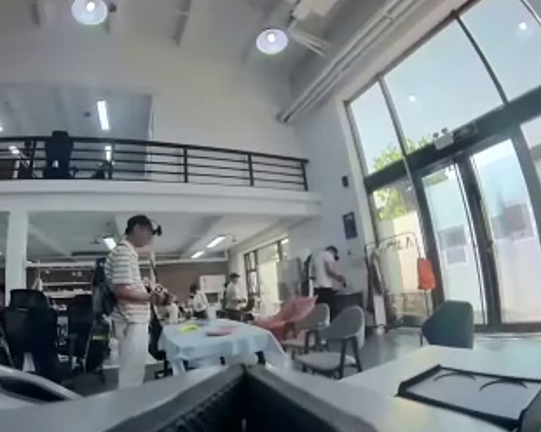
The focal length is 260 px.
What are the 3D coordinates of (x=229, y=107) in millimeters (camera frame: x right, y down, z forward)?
(-844, -2324, 5346)

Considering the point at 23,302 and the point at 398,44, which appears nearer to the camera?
the point at 23,302

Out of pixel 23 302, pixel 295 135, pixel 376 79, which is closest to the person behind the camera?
pixel 23 302

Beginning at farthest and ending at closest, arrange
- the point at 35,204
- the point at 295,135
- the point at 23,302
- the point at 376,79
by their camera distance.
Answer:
the point at 295,135
the point at 376,79
the point at 35,204
the point at 23,302

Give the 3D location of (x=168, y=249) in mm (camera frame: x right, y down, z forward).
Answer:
(-2430, 800, 5934)

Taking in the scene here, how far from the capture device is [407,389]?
421 millimetres

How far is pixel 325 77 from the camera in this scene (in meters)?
4.76

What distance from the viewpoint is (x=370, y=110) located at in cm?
470.2

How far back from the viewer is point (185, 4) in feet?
13.69

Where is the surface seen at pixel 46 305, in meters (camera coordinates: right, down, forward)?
(-1.826, 0.715, 1.643)

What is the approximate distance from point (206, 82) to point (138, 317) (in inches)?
203.87

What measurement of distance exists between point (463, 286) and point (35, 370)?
488.4 centimetres

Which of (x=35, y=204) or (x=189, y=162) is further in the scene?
(x=189, y=162)

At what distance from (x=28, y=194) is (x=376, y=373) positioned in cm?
475.6

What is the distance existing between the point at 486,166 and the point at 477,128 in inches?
20.75

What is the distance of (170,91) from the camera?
16.123 feet

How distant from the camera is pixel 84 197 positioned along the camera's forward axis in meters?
3.54

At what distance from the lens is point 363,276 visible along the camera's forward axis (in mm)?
4354

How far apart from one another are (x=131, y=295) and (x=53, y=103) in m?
5.45

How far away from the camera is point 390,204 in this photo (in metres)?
4.32

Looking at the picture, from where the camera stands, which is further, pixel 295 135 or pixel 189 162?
pixel 295 135

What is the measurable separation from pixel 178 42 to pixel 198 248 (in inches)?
183.70

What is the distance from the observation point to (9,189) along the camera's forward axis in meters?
2.95
